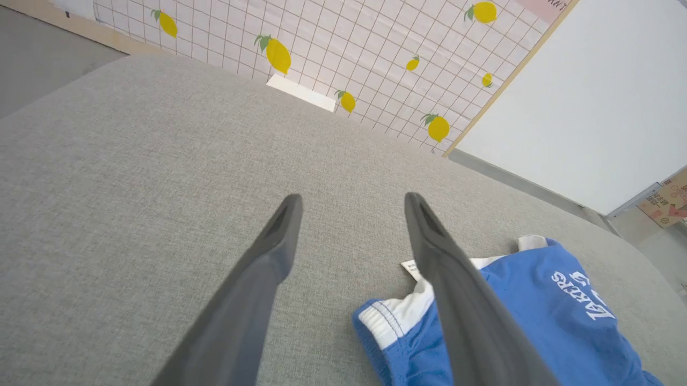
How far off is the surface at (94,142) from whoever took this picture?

The camera is 21.4 cm from the surface at (94,142).

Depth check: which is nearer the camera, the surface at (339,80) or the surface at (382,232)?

The nearer one is the surface at (382,232).

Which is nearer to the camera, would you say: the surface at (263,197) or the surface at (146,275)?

The nearer one is the surface at (146,275).

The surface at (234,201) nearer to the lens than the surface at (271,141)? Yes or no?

Yes

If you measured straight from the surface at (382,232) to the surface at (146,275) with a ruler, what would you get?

About 19.0 cm, straight-line.

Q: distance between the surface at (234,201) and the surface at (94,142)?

Close to 12.9 cm.

